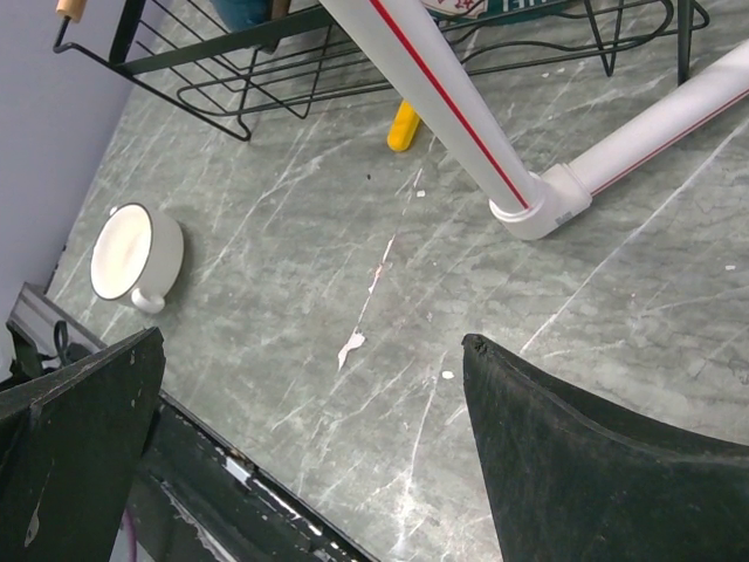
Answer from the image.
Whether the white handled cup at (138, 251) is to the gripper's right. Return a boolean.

False

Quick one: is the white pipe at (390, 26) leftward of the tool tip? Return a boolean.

False

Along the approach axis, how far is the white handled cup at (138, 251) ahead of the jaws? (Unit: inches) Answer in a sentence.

Measured along the approach axis, the fingertips are short of the white handled cup at (138, 251) by 10.9 in.

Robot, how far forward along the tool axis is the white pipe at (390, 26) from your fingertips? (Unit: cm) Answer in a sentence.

The approach-axis offset between the TCP and the white pipe at (390, 26) is 8.5 cm.

